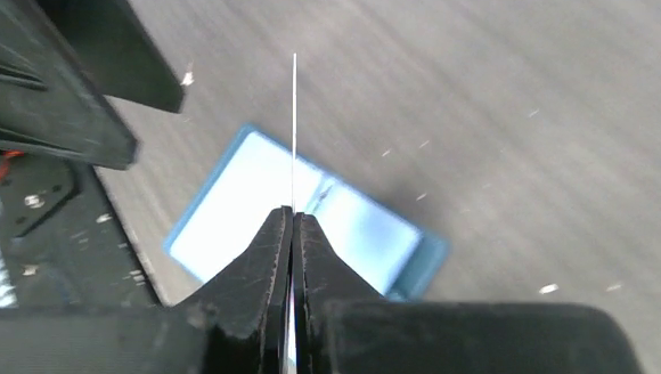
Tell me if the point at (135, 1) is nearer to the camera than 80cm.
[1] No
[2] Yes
[2]
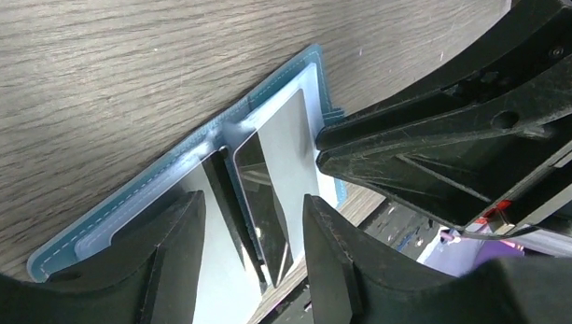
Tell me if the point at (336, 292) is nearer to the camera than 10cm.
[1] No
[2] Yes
[2]
